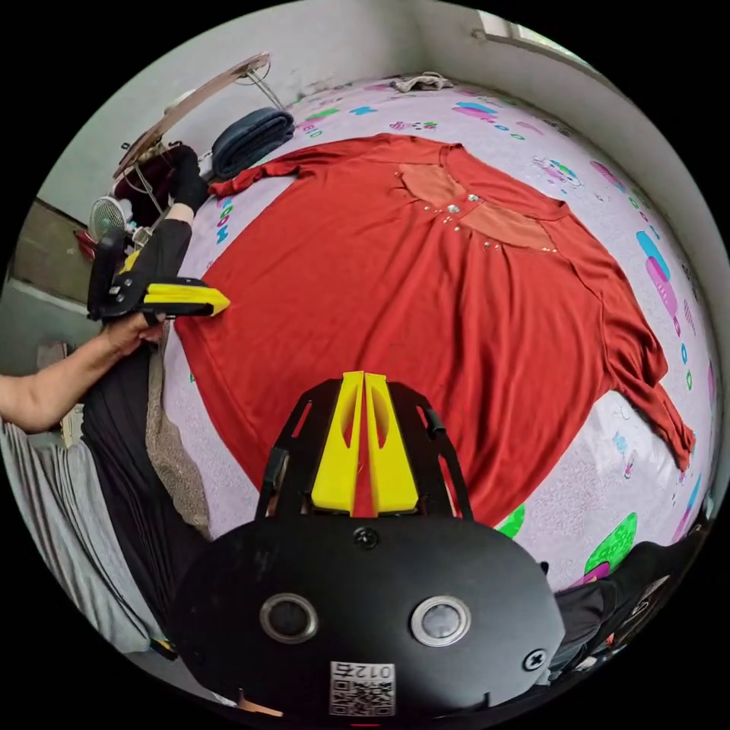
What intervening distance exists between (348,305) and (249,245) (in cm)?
31.4

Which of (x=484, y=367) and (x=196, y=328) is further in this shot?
(x=196, y=328)

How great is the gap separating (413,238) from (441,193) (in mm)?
154

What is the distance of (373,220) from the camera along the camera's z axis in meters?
0.35

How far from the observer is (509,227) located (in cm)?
29.6

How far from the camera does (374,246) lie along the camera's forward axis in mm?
334

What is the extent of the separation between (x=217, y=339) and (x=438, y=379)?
408mm

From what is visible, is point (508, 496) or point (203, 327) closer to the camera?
point (508, 496)

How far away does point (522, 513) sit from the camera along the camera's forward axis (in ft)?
0.71

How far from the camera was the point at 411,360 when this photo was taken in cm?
28.8

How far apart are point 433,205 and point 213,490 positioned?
701 millimetres

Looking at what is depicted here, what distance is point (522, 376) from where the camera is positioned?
0.823 ft

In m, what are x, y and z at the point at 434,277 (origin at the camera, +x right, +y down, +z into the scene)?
(0.109, -0.146, 0.305)

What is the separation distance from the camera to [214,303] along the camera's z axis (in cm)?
32.0

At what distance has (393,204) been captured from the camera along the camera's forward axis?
347mm

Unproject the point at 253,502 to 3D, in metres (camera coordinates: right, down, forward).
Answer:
(-0.188, 0.221, 0.293)

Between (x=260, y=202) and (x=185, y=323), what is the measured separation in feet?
1.25

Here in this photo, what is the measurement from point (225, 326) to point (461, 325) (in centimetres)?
42.3

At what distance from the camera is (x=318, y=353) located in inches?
12.26

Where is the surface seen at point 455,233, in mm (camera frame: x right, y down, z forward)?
(158, -241, 309)
